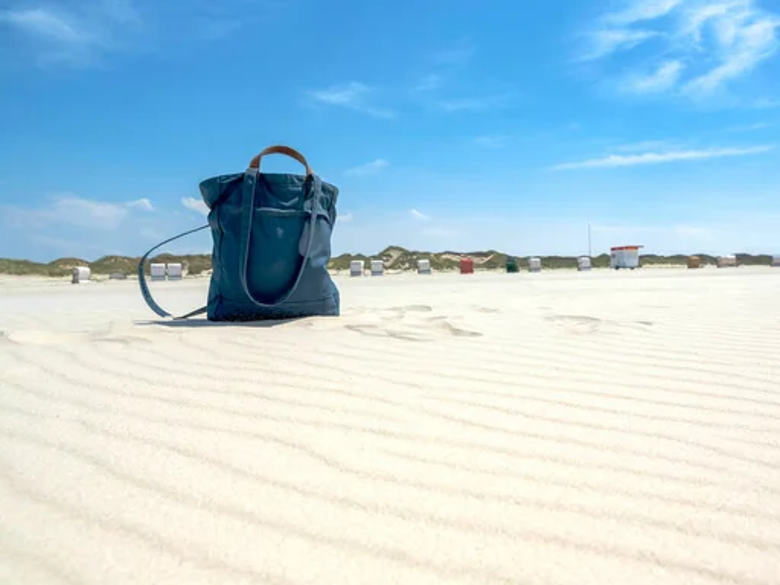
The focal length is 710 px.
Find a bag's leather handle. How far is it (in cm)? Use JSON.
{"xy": [281, 151], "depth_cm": 186.5}
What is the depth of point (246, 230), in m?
1.73
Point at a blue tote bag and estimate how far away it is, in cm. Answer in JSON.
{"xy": [265, 244], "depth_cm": 178.8}
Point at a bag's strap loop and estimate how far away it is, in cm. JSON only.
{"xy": [250, 220], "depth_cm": 175.0}
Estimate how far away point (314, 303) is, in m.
1.93
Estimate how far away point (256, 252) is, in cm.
178.6
